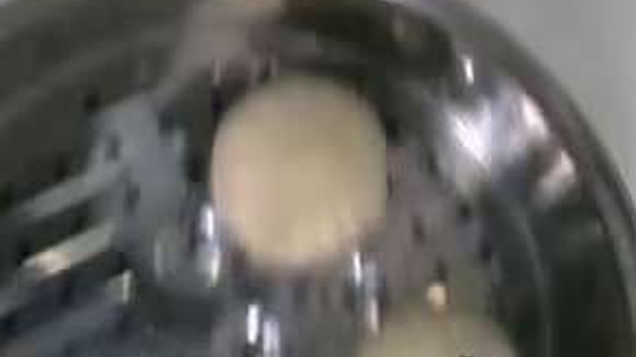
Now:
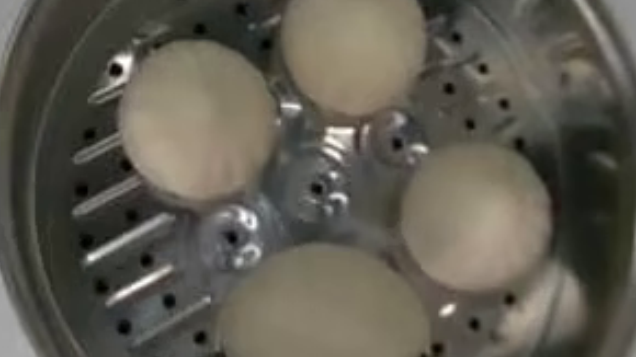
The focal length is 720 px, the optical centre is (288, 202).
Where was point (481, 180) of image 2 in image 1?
out of view
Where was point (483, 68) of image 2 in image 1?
[458, 197]
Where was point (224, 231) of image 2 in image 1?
out of view
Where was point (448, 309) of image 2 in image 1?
out of view
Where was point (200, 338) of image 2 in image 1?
out of view
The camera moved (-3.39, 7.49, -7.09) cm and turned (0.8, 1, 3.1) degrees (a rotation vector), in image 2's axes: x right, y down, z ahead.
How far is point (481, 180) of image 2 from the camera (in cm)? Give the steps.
Same point in image 1: out of view, so can't triangulate
Depth by eye ≈ 33.0 cm
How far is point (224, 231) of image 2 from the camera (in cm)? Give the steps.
Same point in image 1: out of view, so can't triangulate
Depth by eye ≈ 35.5 cm
